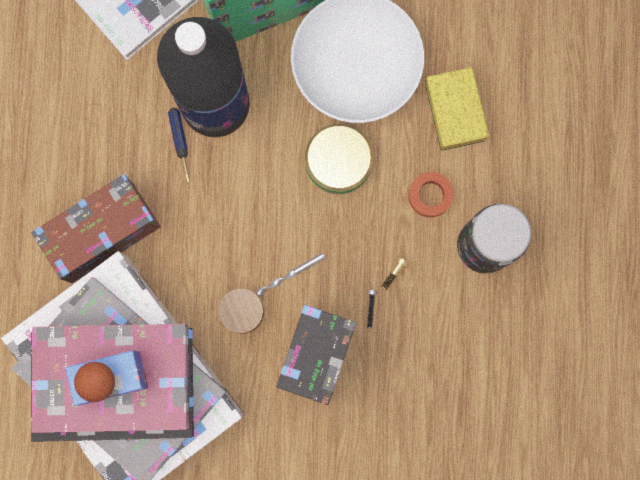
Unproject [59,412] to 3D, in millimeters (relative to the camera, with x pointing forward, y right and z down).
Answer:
(1352, -290, 192)

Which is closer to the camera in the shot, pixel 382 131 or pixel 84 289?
pixel 84 289

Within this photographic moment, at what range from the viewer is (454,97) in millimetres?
1516

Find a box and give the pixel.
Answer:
[316, 355]

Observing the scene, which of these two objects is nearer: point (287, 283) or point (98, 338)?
point (98, 338)

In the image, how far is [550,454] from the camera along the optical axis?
150.1 centimetres

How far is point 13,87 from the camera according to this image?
5.082 ft

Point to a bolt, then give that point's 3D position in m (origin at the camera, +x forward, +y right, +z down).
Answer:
[395,272], at (1.511, 0.094, 0.040)

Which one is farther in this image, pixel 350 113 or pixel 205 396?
pixel 350 113

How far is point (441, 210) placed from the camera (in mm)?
1514

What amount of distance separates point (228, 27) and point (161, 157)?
0.614ft

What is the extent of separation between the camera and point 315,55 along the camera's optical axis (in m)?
1.545

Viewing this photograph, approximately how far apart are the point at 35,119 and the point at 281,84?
0.316m

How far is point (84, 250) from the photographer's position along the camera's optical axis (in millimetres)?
1451

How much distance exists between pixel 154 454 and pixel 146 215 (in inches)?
11.11

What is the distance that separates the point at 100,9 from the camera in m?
1.540

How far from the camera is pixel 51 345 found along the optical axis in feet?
4.462

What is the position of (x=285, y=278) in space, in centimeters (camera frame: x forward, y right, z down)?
(151.5, -4.3, 4.8)

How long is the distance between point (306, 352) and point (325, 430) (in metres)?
0.191
